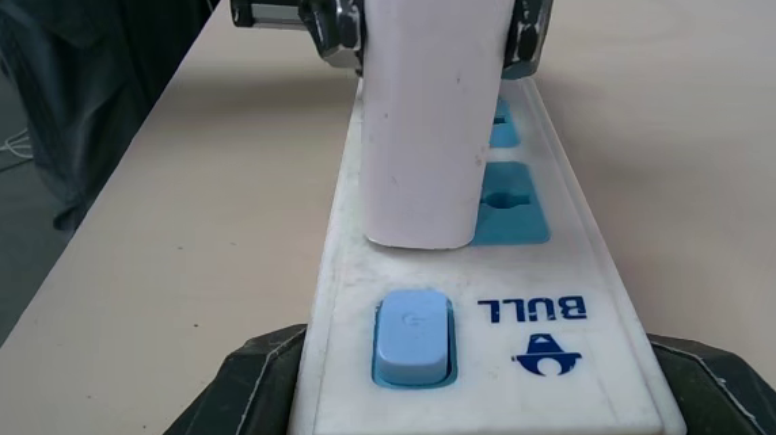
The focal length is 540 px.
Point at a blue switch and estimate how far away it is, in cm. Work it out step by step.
Pixel: (411, 335)
Edges: (375, 338), (452, 338)
Size in pixels = 452 − 375 = 77 px
Actual size ≈ 1.2 cm
Depth = focal length × actual size ÷ size in pixels = 540 × 1.2 ÷ 77 = 8.4 cm
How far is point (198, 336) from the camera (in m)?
0.136
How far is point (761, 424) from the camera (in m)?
0.063
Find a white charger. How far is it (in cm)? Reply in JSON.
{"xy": [426, 107], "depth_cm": 8.3}
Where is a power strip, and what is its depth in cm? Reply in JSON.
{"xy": [475, 376], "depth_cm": 7.9}
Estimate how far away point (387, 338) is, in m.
0.080
